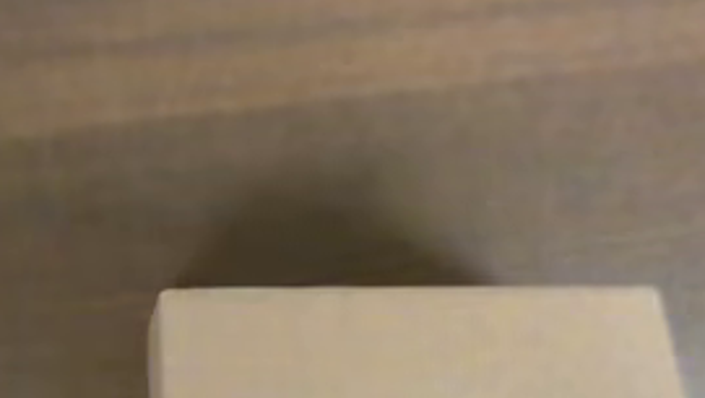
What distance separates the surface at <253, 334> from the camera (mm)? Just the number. 297
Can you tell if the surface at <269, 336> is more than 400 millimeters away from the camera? No
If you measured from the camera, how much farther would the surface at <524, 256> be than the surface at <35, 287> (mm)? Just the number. 69
